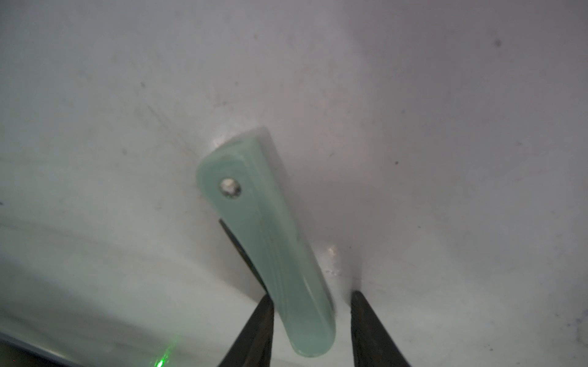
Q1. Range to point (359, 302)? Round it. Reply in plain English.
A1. The camera sees point (359, 302) at a depth of 3 inches.

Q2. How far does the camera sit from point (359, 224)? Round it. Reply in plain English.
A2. The picture puts point (359, 224) at a depth of 3 inches.

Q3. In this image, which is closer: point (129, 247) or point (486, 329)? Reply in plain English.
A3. Of the two, point (129, 247) and point (486, 329), the one nearest the camera is point (129, 247).

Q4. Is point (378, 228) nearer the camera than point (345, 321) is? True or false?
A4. true

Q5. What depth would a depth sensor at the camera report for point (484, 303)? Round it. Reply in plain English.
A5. The depth of point (484, 303) is 4 inches.

